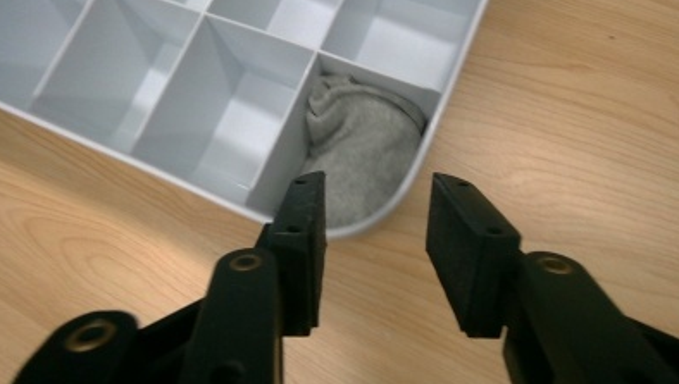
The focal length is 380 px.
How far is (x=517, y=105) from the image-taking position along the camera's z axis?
8.23 inches

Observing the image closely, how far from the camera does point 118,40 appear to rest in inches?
8.49

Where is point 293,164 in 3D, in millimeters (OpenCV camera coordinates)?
(-23, -14, 191)

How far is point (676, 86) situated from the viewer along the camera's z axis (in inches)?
7.85

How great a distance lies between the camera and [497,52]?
21.7 centimetres

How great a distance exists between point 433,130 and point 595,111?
0.132 metres

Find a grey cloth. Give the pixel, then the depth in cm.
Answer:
(357, 154), 18.2 cm

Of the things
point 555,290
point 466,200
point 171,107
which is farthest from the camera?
point 171,107

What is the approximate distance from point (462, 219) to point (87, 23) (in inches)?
8.58

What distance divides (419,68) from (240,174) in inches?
4.82

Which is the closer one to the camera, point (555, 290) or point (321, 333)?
point (555, 290)

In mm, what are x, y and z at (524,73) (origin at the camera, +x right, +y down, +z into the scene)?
(107, -69, 212)

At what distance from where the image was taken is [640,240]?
0.614 ft

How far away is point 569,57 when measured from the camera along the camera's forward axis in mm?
210

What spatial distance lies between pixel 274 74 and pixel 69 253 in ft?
0.543

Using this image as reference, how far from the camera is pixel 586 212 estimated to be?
0.193m

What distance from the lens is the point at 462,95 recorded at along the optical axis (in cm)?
21.4

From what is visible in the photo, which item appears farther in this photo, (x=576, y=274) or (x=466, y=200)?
(x=466, y=200)
